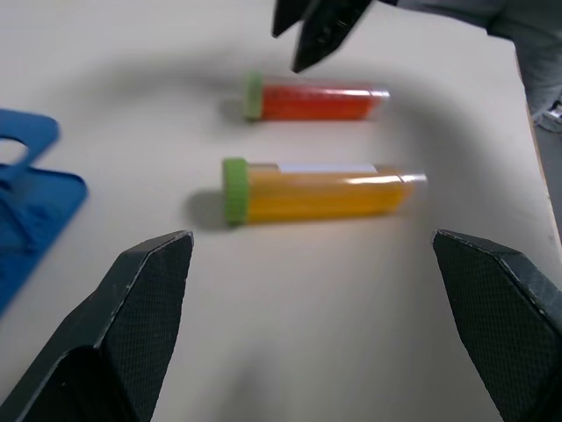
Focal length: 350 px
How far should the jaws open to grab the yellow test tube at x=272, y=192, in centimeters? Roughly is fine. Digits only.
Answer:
3
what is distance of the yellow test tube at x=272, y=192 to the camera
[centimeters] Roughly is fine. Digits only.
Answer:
18
